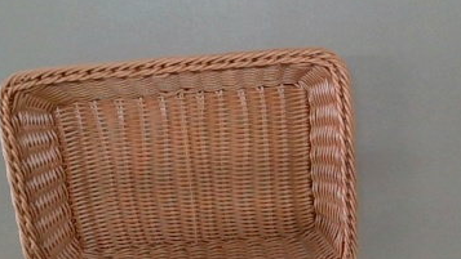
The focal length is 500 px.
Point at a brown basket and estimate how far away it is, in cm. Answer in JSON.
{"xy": [193, 174], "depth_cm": 55.9}
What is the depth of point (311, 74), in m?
0.507
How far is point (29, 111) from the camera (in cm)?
50.8
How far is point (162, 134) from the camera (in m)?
0.547
